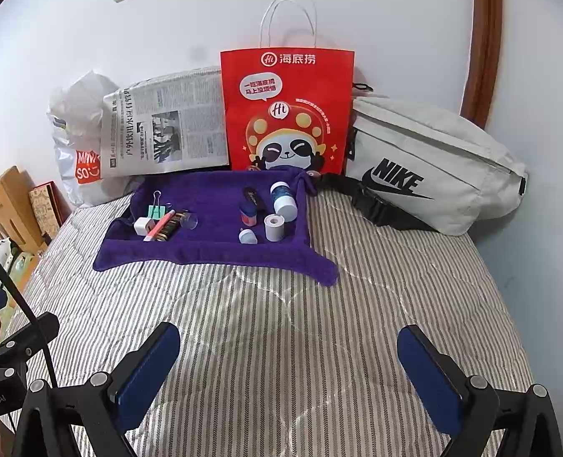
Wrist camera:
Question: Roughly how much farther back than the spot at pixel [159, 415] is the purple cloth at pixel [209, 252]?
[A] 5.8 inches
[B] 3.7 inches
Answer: [A]

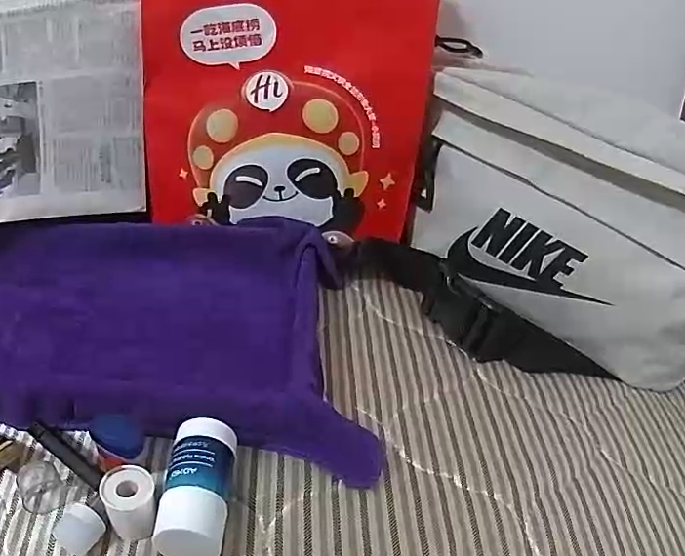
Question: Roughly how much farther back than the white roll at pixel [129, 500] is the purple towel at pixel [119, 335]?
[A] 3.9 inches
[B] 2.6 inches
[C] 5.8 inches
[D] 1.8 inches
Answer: [C]

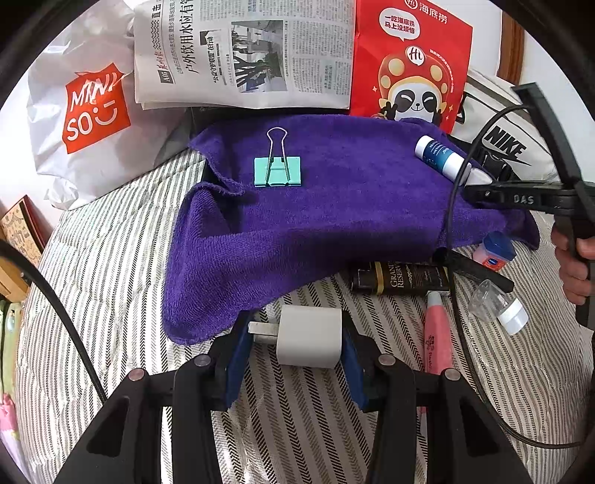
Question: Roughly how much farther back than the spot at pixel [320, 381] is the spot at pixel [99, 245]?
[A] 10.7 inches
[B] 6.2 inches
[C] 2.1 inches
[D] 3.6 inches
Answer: [C]

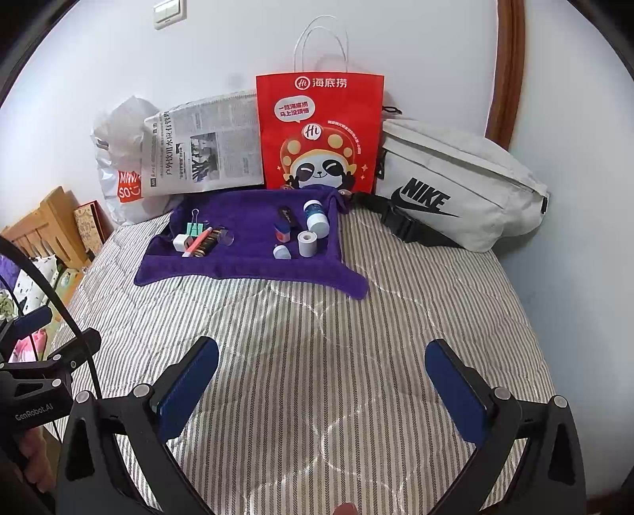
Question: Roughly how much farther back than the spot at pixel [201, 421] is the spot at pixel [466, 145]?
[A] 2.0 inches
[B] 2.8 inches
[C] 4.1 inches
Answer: [C]

